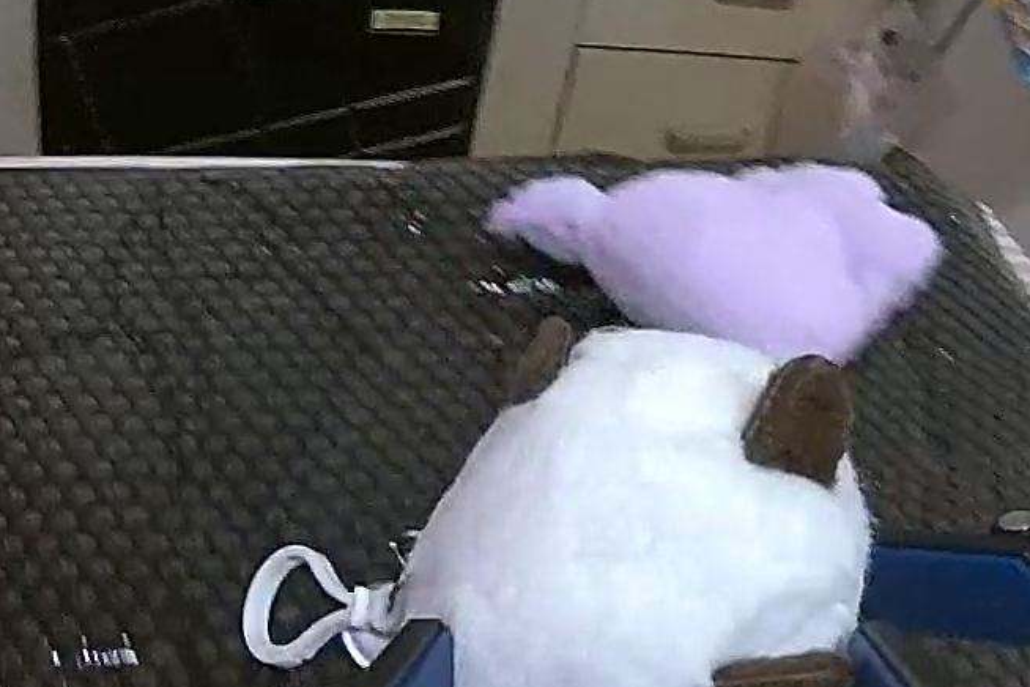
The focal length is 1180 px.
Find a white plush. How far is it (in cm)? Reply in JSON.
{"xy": [607, 547], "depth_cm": 15.3}
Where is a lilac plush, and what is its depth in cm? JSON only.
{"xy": [781, 263], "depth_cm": 30.2}
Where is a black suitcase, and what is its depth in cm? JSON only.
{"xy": [213, 0], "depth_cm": 76.6}
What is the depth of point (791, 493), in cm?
15.9
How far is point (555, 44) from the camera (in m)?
1.151
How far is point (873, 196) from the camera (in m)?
0.345
